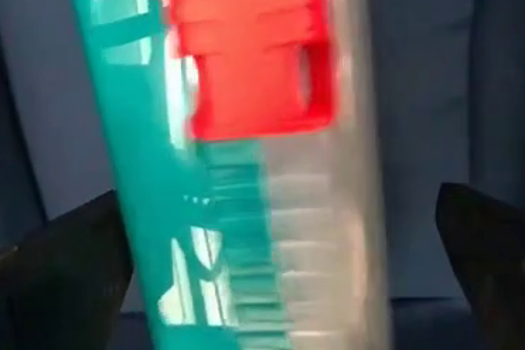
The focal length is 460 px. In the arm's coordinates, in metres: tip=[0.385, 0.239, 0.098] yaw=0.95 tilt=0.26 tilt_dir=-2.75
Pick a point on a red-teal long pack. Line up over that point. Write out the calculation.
Red-teal long pack: at (249, 106)
Spot straight below the gripper: (294, 205)
Offset right in the picture ≈ -0.002 m
Offset up in the picture ≈ 0.030 m
Picture right, in the arm's axes = (cos(yaw), sin(yaw)) = (cos(0.95), sin(0.95)) = (0.582, 0.813)
Picture up, in the arm's axes = (-sin(yaw), cos(yaw)) = (-0.813, 0.582)
Move = offset right * picture right + offset up * picture up = -0.002 * (0.582, 0.813) + 0.030 * (-0.813, 0.582) = (-0.026, 0.016) m
Goal = tip + move = (0.385, 0.239) + (-0.026, 0.016) = (0.359, 0.255) m
Length of the move = sqrt((-0.026)^2 + 0.016^2) = 0.031 m
Lined up already (within 0.02 m)? 0.031 >= 0.02, so no
